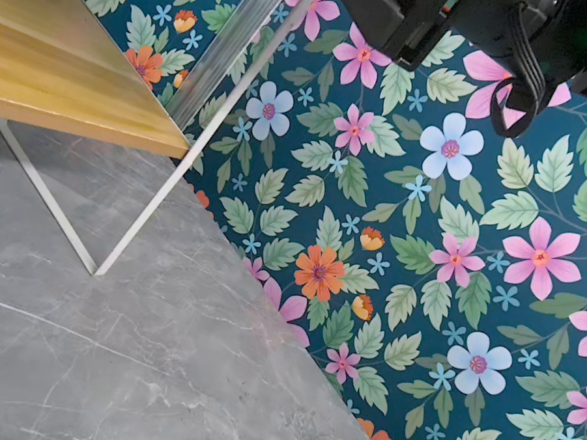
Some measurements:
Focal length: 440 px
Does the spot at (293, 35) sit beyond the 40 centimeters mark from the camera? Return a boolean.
True

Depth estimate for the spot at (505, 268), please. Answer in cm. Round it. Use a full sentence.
The spot at (505, 268) is at a depth of 60 centimeters.

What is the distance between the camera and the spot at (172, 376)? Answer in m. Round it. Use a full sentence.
The camera sees the spot at (172, 376) at a depth of 0.42 meters.

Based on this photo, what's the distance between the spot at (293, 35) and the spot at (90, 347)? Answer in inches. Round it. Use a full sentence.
The distance from the spot at (293, 35) to the spot at (90, 347) is 22 inches.

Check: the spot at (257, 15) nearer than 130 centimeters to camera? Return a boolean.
True

